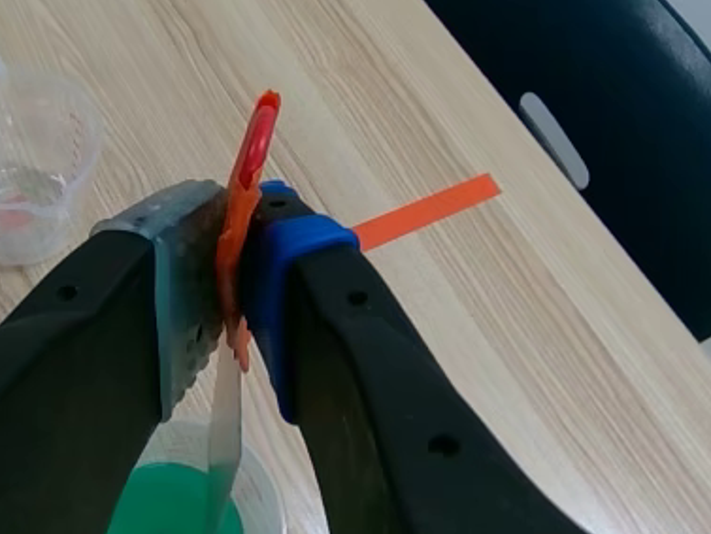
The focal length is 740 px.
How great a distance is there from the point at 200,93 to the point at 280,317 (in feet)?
1.455

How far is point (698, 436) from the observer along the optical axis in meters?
0.514

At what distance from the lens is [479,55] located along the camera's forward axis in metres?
0.709

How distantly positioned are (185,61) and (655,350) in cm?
39.4

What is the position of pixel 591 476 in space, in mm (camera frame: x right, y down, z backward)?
(144, 127, -477)

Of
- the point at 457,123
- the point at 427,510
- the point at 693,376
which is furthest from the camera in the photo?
the point at 457,123

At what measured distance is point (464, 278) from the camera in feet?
1.694

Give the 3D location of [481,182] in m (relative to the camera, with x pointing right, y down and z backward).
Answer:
(0.095, -0.065, -0.562)

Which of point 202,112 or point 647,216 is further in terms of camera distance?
point 647,216

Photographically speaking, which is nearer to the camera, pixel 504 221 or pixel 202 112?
pixel 202 112

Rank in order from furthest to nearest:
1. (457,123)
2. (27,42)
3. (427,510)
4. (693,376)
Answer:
(457,123), (693,376), (27,42), (427,510)

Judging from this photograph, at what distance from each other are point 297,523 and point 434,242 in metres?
0.211

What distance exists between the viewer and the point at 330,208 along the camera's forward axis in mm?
509

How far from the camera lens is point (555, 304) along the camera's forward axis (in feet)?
1.736

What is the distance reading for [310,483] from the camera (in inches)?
16.57

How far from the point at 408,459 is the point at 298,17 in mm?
565

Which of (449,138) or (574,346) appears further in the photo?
(449,138)

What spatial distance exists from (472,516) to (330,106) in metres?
0.511

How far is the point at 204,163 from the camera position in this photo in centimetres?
49.4

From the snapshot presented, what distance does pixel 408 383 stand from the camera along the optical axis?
7.6 centimetres

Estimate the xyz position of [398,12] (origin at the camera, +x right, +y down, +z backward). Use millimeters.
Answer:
(38, -220, -622)

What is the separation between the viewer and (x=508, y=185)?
1.861ft

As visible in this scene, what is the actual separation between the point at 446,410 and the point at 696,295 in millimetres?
566
